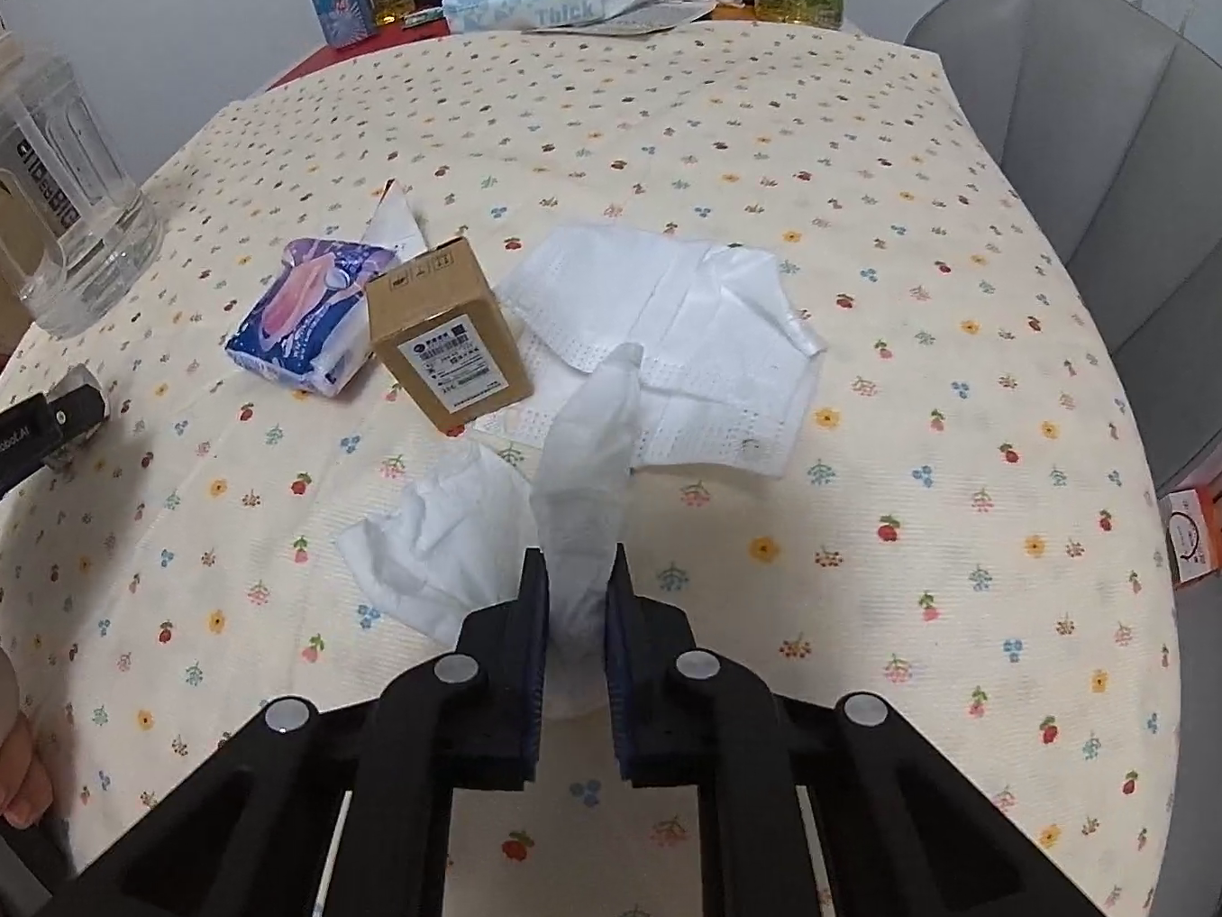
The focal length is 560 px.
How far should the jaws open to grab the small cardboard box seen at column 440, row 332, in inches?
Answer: about 1.3 in
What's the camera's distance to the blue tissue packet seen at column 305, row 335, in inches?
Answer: about 6.4 in
